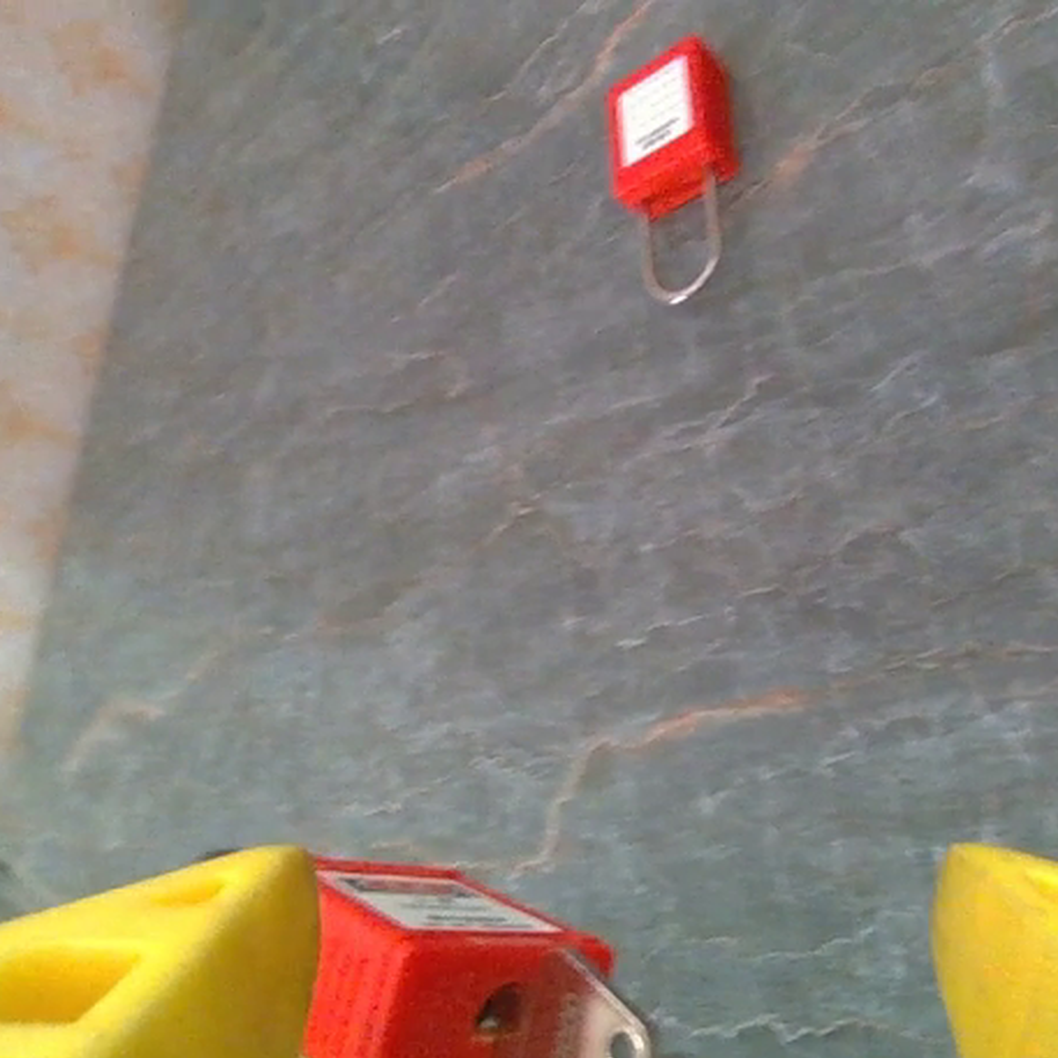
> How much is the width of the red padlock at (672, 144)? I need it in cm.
~4.1 centimetres.
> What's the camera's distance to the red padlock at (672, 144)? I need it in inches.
~11.4 inches.
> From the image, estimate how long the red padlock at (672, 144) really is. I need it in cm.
~7.9 centimetres.
